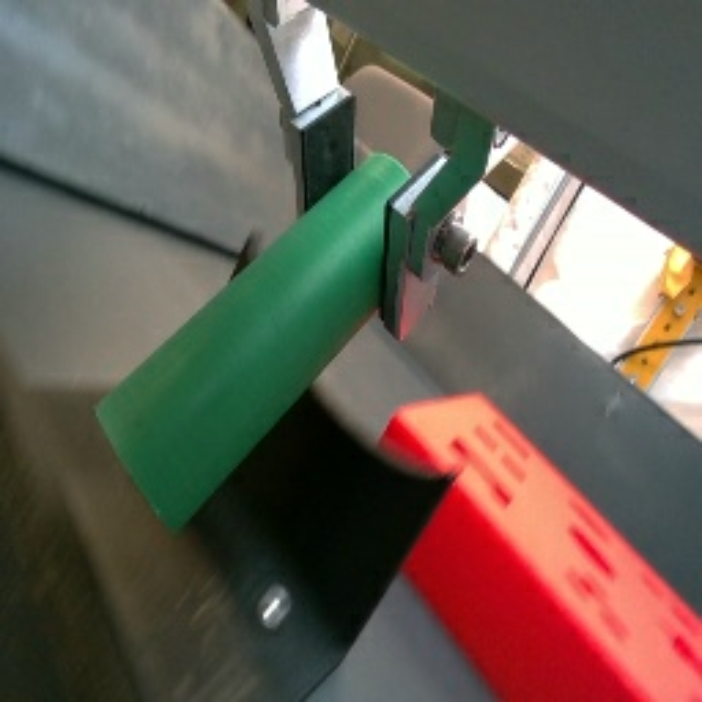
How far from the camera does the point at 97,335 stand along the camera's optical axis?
0.683ft

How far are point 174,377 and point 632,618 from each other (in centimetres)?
27.1

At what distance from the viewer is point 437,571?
0.22 m

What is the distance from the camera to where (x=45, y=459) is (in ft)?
0.45

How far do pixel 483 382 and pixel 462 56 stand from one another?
516mm

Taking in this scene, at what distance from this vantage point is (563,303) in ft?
1.95

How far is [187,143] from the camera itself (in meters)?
0.38

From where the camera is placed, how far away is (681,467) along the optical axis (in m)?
0.45

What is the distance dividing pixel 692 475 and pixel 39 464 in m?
0.56

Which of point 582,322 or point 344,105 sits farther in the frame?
point 582,322

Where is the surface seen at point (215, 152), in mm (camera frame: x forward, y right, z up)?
(412, -123, 144)

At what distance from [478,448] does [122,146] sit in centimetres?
31.3

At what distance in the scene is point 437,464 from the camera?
22.4 centimetres

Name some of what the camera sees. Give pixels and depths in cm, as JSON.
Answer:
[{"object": "board", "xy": [555, 558], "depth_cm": 23.0}]

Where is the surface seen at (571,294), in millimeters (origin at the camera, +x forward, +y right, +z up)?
(592, 318, 59)

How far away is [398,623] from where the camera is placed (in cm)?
20.2

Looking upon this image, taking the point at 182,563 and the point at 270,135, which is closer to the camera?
the point at 182,563

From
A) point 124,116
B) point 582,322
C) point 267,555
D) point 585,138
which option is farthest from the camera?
point 582,322
